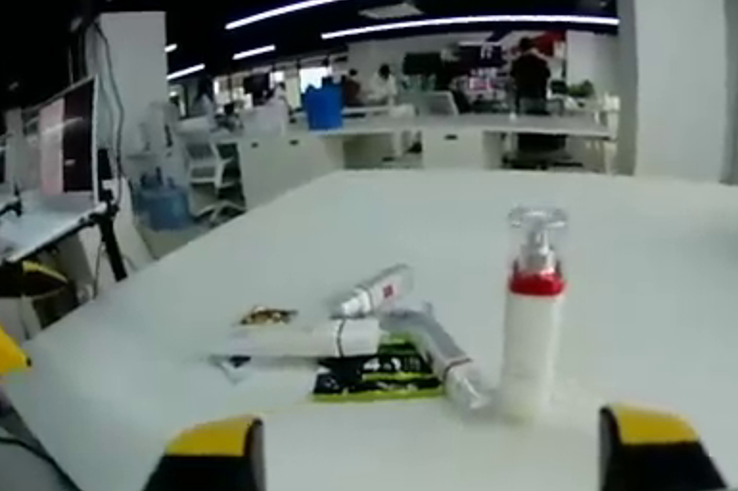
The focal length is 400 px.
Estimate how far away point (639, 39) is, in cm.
212.5
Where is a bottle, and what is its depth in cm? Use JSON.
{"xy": [537, 279], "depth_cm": 25.0}
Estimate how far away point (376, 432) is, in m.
0.292
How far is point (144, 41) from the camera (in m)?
3.417
